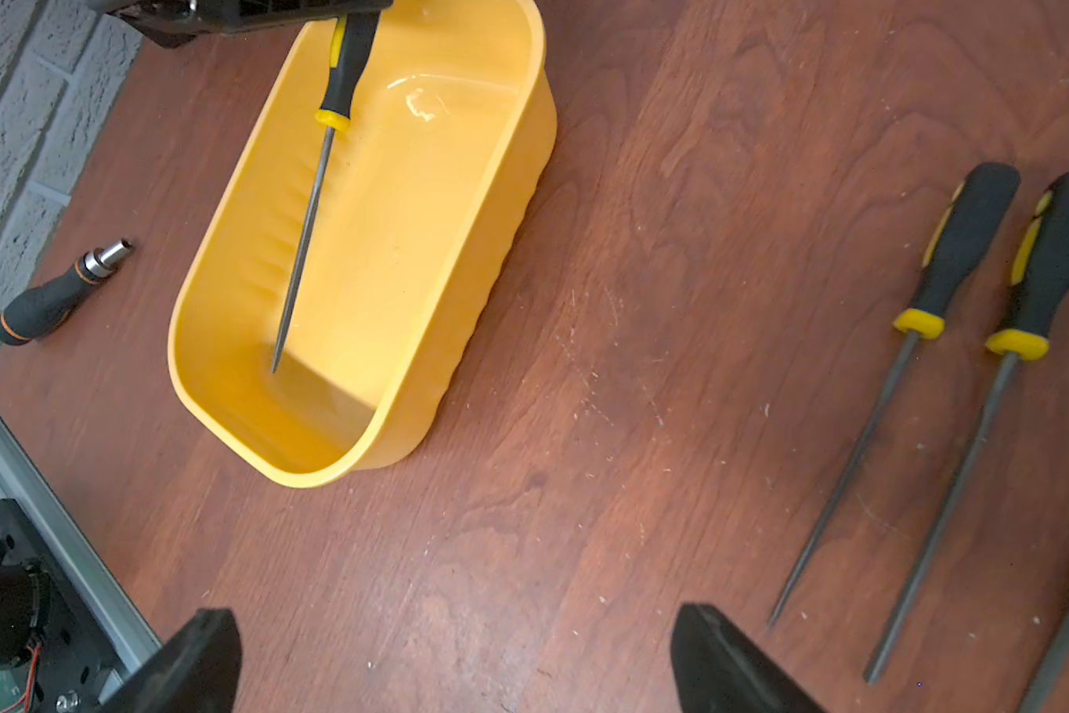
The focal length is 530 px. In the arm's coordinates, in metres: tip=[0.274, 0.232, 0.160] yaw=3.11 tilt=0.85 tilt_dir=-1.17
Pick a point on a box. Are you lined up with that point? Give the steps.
Box: at (464, 286)
Where the gripper would land if it went straight down: (615, 563)
Offset right in the picture ~ -0.052 m
Offset up in the picture ~ 0.112 m
Picture right, in the arm's axes = (cos(yaw), sin(yaw)) = (cos(3.11), sin(3.11)) = (-1.000, 0.032)
Picture up, in the arm's axes = (-sin(yaw), cos(yaw)) = (-0.032, -1.000)
Move = offset right * picture right + offset up * picture up = -0.052 * (-1.000, 0.032) + 0.112 * (-0.032, -1.000) = (0.048, -0.114) m
Goal = tip + move = (0.274, 0.232) + (0.048, -0.114) = (0.322, 0.118) m
Length of the move = sqrt(0.048**2 + (-0.114)**2) = 0.124 m
Lined up (within 0.02 m)? 0.124 >= 0.02, so no
